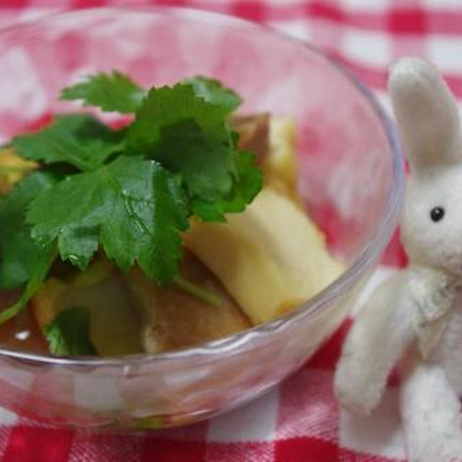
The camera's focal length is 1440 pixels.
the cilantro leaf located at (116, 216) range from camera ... 327 millimeters
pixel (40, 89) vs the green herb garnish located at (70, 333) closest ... the green herb garnish located at (70, 333)
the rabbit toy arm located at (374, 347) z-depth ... 336 millimeters
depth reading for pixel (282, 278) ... 348 millimeters
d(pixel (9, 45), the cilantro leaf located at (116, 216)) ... 117 millimeters
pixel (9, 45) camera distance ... 424 millimeters
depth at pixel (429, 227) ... 329 millimeters
